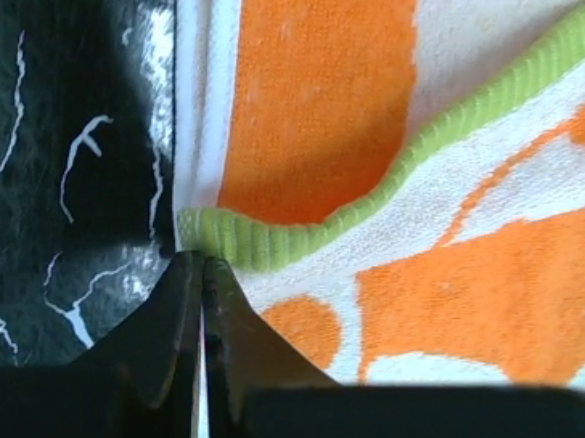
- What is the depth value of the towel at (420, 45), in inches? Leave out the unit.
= 6.1
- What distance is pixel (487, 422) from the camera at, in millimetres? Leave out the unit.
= 35
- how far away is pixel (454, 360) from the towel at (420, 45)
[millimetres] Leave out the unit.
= 103
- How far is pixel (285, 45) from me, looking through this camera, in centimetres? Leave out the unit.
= 14.4
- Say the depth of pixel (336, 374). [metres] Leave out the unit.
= 0.195
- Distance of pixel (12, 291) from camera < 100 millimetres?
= No
